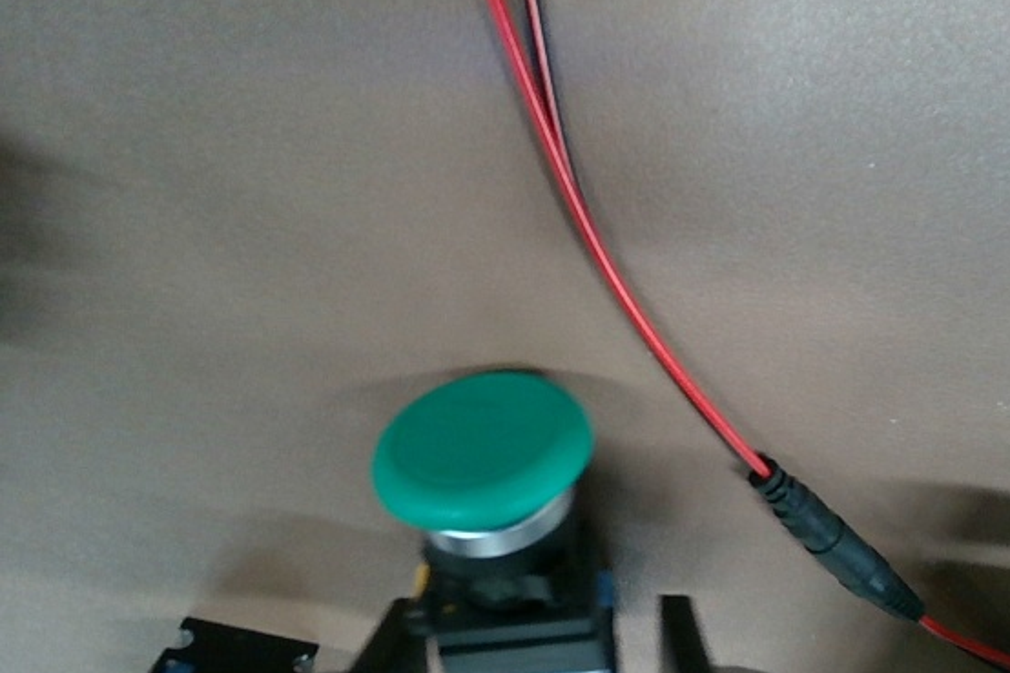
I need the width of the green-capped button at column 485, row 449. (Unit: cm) approx. 3.9 centimetres
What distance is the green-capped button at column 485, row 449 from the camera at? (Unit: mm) approx. 123 millimetres
